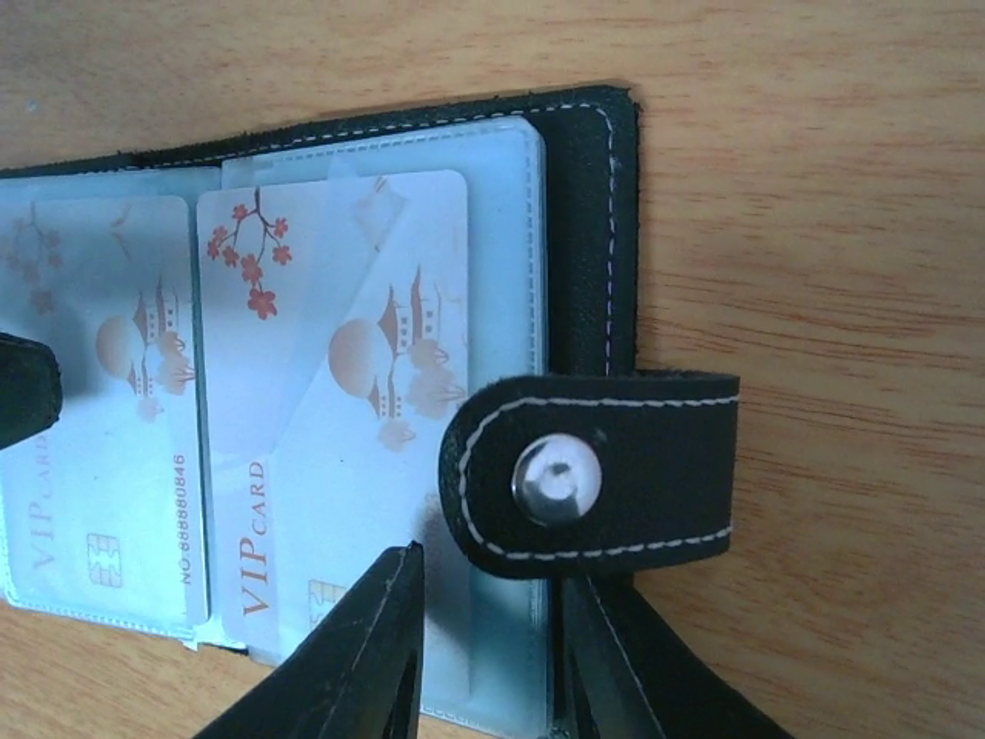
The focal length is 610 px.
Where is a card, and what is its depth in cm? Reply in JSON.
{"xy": [103, 488], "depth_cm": 12.5}
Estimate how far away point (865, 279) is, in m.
0.08
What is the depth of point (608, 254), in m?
0.09
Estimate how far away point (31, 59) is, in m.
0.13
